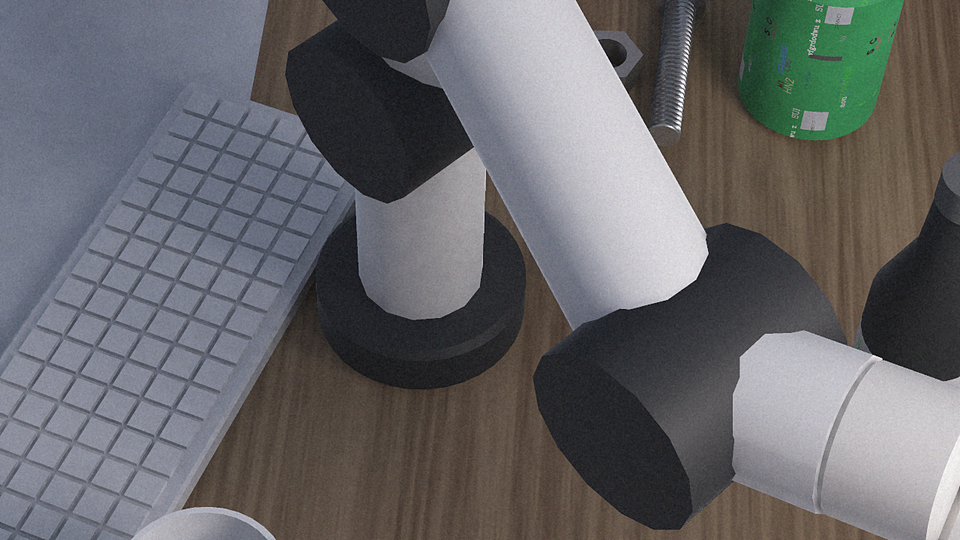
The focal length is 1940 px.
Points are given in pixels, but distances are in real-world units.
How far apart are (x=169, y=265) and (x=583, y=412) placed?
1.226 ft

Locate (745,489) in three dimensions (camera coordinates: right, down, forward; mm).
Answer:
(139, 115, 1015)

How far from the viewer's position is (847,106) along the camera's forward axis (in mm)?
1136

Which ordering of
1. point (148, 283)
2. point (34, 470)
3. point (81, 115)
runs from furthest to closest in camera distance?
point (81, 115)
point (148, 283)
point (34, 470)

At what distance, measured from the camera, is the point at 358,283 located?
104.8 cm

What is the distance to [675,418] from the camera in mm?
737

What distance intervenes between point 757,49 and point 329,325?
0.30 meters

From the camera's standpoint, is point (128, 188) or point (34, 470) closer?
point (34, 470)

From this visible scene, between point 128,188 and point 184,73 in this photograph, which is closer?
point 128,188

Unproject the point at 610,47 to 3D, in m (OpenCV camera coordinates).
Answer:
(0.080, -0.137, 1.189)

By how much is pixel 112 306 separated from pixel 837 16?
1.412 ft

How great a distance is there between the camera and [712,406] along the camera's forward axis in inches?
29.30

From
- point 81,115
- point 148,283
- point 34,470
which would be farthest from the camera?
point 81,115

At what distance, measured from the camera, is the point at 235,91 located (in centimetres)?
117.9

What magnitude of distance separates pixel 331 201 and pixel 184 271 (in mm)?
93

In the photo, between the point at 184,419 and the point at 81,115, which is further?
the point at 81,115

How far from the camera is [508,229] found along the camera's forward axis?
3.667 feet

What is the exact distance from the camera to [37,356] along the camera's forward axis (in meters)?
1.04

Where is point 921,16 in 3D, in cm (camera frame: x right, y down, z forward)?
(28.0, -16.1, 122.9)

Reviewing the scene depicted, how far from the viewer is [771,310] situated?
0.76m

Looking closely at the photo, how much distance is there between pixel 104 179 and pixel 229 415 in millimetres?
192

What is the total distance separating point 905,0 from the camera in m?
1.24

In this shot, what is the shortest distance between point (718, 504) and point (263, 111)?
0.36 meters
